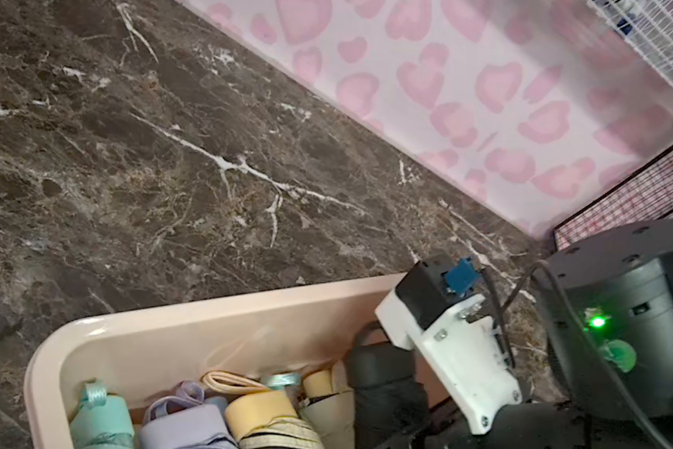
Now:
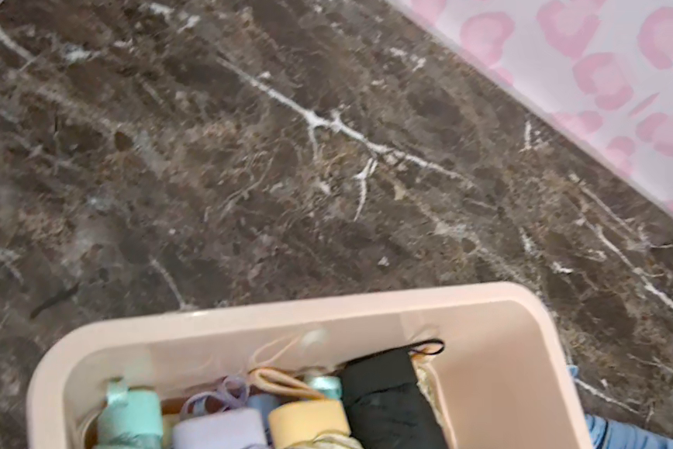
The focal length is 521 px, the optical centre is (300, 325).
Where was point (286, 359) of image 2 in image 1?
[236, 361]
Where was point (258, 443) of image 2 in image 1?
[221, 432]
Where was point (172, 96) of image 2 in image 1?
[93, 147]
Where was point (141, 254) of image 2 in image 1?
[80, 288]
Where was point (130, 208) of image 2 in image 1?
[65, 247]
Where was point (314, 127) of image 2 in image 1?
[225, 170]
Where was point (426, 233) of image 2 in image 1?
[333, 254]
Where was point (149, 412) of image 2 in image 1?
[120, 414]
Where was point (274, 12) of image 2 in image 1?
[176, 74]
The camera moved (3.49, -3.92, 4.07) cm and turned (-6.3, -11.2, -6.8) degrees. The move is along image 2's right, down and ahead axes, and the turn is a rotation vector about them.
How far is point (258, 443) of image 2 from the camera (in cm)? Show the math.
Match in image 1: (221, 432)
Lens distortion: small, but non-square pixels can throw off triangulation
Estimated depth ≈ 29.8 cm
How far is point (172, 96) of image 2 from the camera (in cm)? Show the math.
Match in image 1: (93, 147)
Lens distortion: small, but non-square pixels can throw off triangulation
Estimated depth ≈ 43.9 cm
